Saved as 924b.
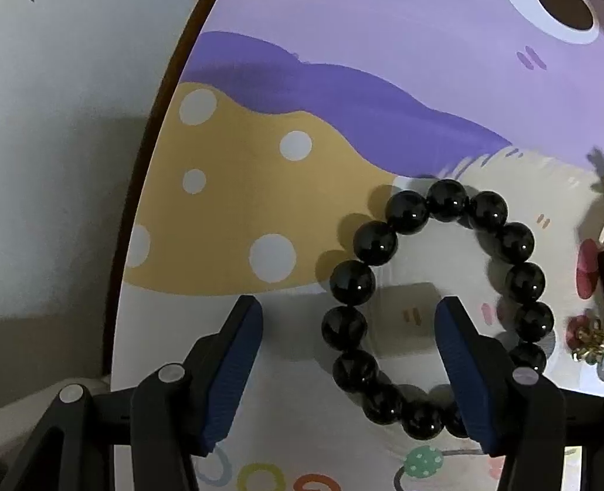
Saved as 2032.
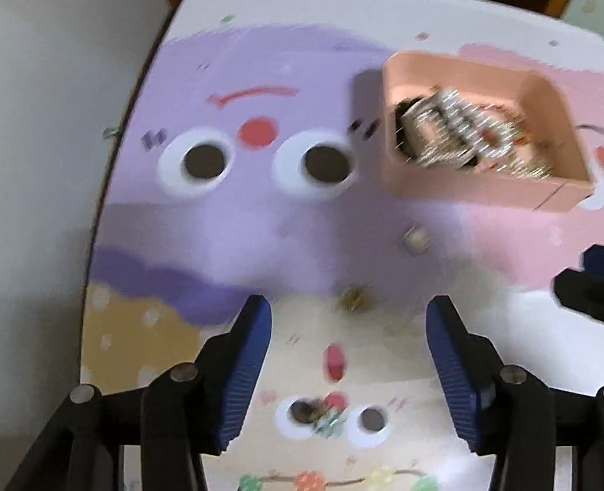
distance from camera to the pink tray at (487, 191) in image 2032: 244mm.
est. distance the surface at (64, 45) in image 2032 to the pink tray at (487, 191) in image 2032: 994mm.
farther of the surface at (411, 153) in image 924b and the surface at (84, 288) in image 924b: The surface at (84, 288) in image 924b.
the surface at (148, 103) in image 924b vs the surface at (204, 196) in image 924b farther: The surface at (148, 103) in image 924b.
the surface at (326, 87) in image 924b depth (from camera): 137mm.
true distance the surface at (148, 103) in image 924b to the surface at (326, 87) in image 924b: 817mm.
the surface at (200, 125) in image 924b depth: 142mm.
